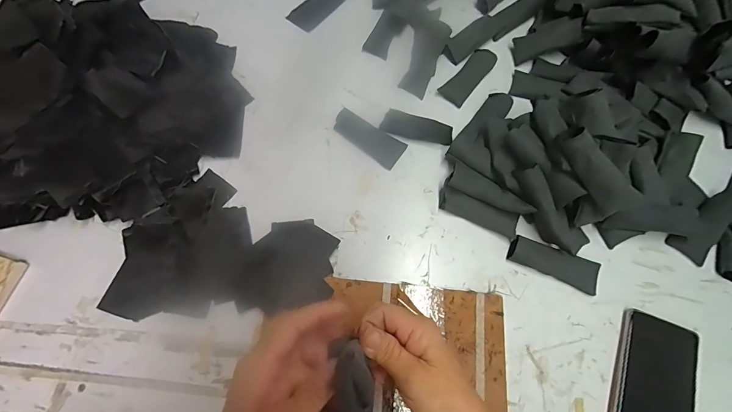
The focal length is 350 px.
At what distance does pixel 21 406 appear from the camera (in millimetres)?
383

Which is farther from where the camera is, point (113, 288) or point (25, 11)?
point (25, 11)

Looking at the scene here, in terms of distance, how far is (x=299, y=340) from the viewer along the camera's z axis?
0.762ft

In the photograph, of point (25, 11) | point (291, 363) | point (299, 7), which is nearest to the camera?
point (291, 363)

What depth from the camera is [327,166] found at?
49.3cm

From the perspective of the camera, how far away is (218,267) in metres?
0.434

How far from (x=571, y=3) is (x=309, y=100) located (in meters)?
0.418

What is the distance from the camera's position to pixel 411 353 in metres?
0.263

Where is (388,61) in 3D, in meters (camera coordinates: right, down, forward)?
(0.036, -0.227, 0.558)

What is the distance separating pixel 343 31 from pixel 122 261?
1.534 feet

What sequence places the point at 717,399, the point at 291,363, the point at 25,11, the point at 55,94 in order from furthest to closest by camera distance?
the point at 25,11 → the point at 55,94 → the point at 717,399 → the point at 291,363

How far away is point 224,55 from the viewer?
0.558 metres

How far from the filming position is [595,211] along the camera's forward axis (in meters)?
0.400

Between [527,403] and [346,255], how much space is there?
25.6 cm

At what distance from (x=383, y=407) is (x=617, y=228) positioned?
345 mm

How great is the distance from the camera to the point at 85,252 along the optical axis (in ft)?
1.462

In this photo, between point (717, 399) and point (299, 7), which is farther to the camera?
point (299, 7)

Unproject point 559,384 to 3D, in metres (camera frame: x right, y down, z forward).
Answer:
(0.212, 0.197, 0.389)

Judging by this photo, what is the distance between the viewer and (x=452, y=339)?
0.393 meters

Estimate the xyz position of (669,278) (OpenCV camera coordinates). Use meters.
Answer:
(0.365, 0.088, 0.426)

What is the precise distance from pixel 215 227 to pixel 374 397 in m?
0.278

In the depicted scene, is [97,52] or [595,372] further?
[97,52]

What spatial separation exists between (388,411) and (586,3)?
59.0 centimetres
